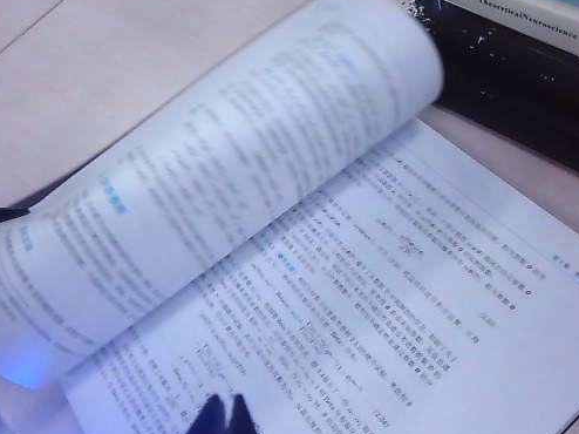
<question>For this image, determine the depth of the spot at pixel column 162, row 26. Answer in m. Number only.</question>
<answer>0.447</answer>
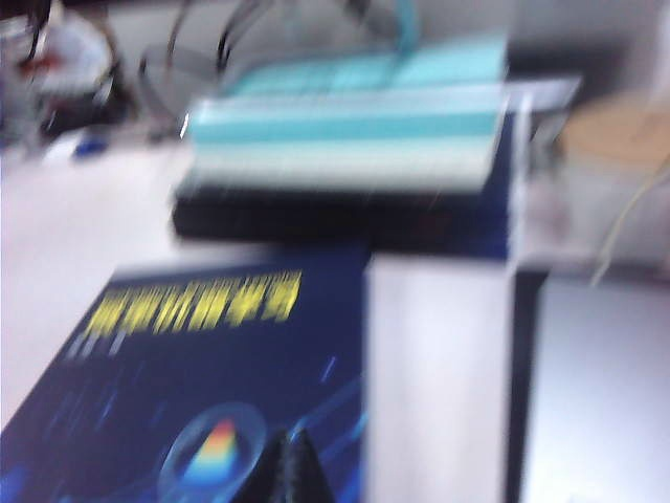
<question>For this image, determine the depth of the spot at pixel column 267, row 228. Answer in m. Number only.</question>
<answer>0.389</answer>
